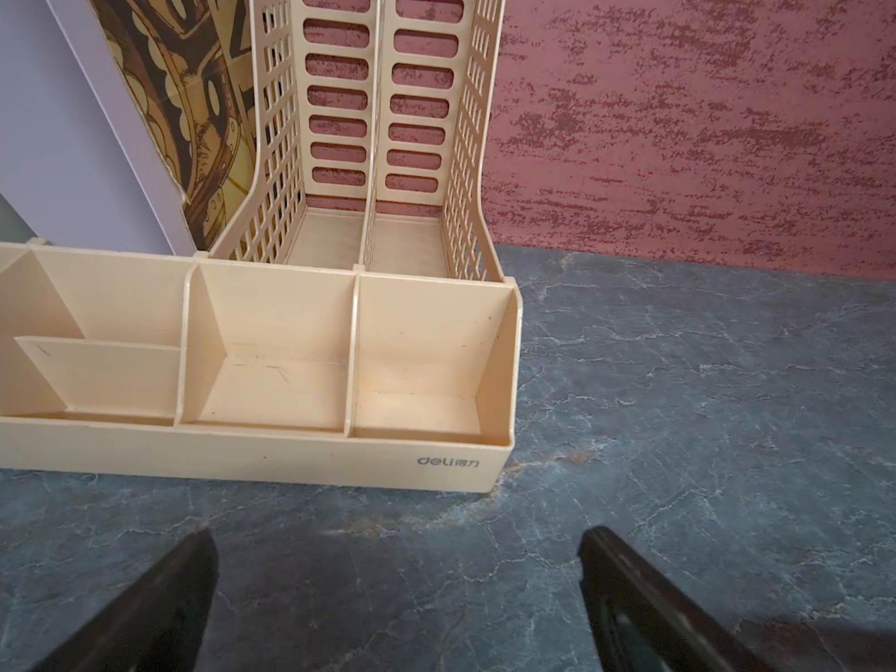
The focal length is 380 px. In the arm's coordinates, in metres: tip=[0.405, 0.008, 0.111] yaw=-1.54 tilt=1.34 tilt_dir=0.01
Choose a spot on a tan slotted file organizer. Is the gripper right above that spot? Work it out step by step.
Tan slotted file organizer: pixel (212, 379)
Going straight down, the gripper lands at: (374, 654)
Error right in the picture ≈ -0.098 m
Error up in the picture ≈ 0.107 m
Picture right, in the arm's axes = (cos(yaw), sin(yaw)) = (cos(-1.54), sin(-1.54)) = (0.031, -1.000)
Picture up, in the arm's axes = (-sin(yaw), cos(yaw)) = (1.000, 0.031)
Move = error right * picture right + error up * picture up = -0.098 * (0.031, -1.000) + 0.107 * (1.000, 0.031) = (0.104, 0.101) m
Target = tip + move = (0.405, 0.008) + (0.104, 0.101) = (0.509, 0.109) m
Distance to move = sqrt(0.104^2 + 0.101^2) = 0.145 m
Lined up (within 0.02 m)? 0.145 >= 0.02, so no
